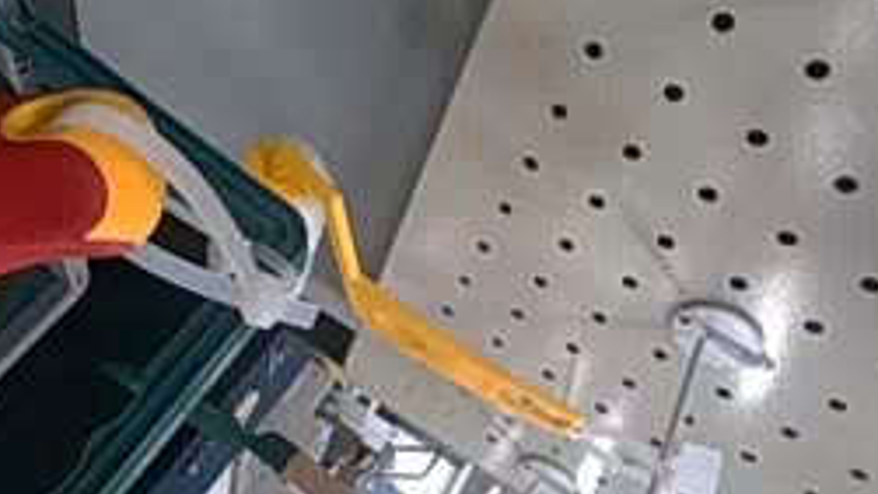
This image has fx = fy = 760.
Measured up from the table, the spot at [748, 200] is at 33 mm.
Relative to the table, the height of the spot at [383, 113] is 0 mm.
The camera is 257 mm above the table.
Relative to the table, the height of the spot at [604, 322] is 34 mm.
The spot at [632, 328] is 34 mm above the table.
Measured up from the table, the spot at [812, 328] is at 31 mm.
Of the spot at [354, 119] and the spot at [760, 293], the spot at [760, 293] is higher.
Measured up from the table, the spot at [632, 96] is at 34 mm.
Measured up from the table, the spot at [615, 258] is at 34 mm.
